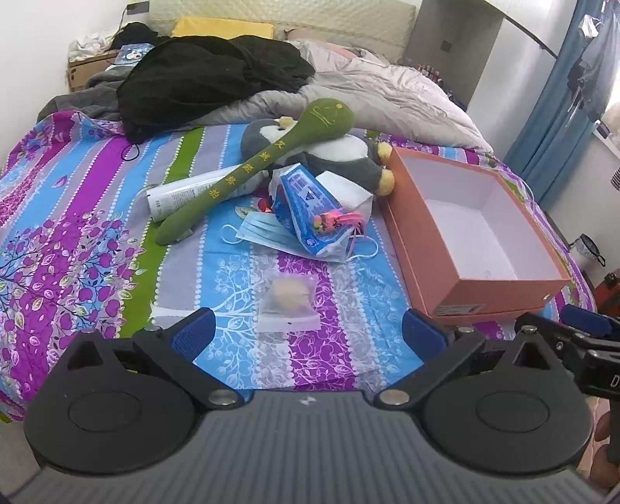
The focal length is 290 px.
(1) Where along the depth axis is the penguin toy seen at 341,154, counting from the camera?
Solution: Approximately 529 millimeters.
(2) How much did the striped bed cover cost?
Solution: I can't tell its price from the photo.
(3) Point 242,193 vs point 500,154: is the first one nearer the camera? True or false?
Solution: True.
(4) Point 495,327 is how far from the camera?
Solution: Approximately 421 millimeters.
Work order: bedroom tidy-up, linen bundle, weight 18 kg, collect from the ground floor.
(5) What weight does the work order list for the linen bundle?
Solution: The work order lists the linen bundle at 18 kg.
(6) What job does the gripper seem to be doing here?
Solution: It seems to be picking up or sorting the items scattered on the bed, perhaps into the open box.
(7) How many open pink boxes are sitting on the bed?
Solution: There is one open pink box on the bed.
